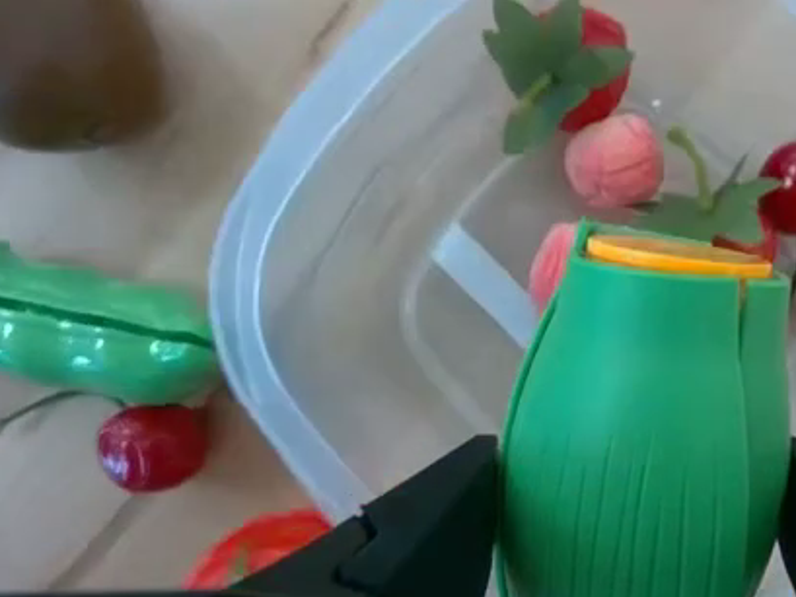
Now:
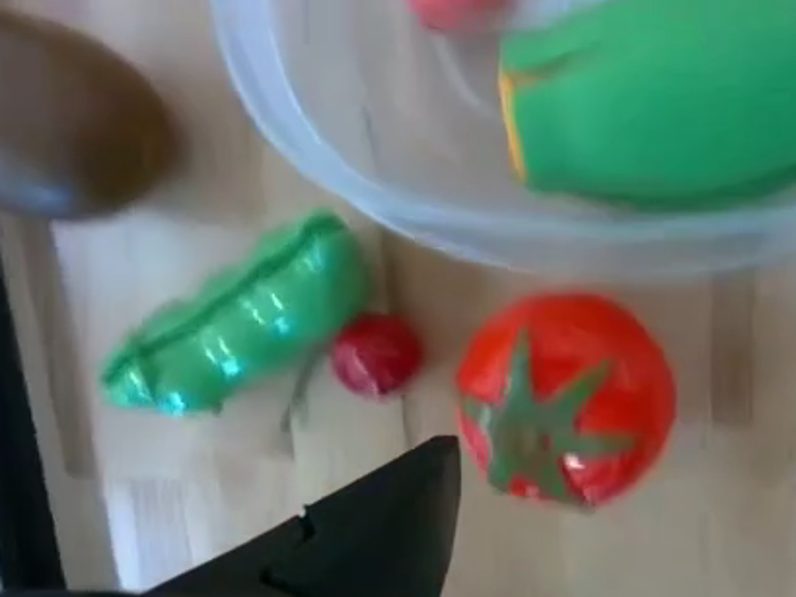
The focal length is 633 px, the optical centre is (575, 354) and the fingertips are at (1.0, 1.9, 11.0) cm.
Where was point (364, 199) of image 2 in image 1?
[255, 374]
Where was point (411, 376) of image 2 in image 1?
[172, 484]
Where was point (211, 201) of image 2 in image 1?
[136, 193]
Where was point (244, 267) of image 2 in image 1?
[101, 306]
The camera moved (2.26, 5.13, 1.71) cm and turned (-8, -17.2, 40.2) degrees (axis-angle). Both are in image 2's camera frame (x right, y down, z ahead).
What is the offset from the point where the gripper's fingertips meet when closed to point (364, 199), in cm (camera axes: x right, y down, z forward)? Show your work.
Match in image 1: (255, 374)
Lens distortion: small
With the camera's turn undone = (255, 374) rotated by (8, 17.2, -40.2) degrees = (506, 416)
Shift in y = 416 − 199 = 217 px
Pixels from centre = 416 − 354 = 62 px
Depth = (focal length × move down − pixels from centre × move ahead) / shift = (633 × 5.13 − 62 × 1.71) / 217 = (3247.29 − 106.02) / 217 = 3141.27 / 217 = 14.5 cm
Right of the camera = (x − centre x) × depth / focal length = (364 − 575) × 14.5 / 633 = -4.8 cm
Down from the camera = (y − centre y) × depth / focal length = (199 − 354) × 14.5 / 633 = -3.6 cm
From the fingertips = (right, down, depth) − fingertips = (-4.8, -3.6, 14.5) − (1.0, 1.9, 11.0) = (-5.8, -5.5, 3.5) cm
If I closed now, would that point be between the fingertips? no
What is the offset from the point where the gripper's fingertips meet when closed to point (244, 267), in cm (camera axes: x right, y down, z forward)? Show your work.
Match in image 1: (101, 306)
Lens distortion: small
With the camera's turn undone = (101, 306) rotated by (8, 17.2, -40.2) degrees = (379, 448)
Shift in y = 448 − 267 = 181 px
Pixels from centre = 448 − 354 = 94 px
Depth = (focal length × move down − pixels from centre × move ahead) / shift = (633 × 5.13 − 94 × 1.71) / 181 = (3247.29 − 160.74) / 181 = 3086.55 / 181 = 17.1 cm
Right of the camera = (x − centre x) × depth / focal length = (244 − 575) × 17.1 / 633 = -8.9 cm
Down from the camera = (y − centre y) × depth / focal length = (267 − 354) × 17.1 / 633 = -2.4 cm
From the fingertips = (right, down, depth) − fingertips = (-8.9, -2.4, 17.1) − (1.0, 1.9, 11.0) = (-9.9, -4.3, 6.1) cm
If I closed now, would that point be between the fingertips? no
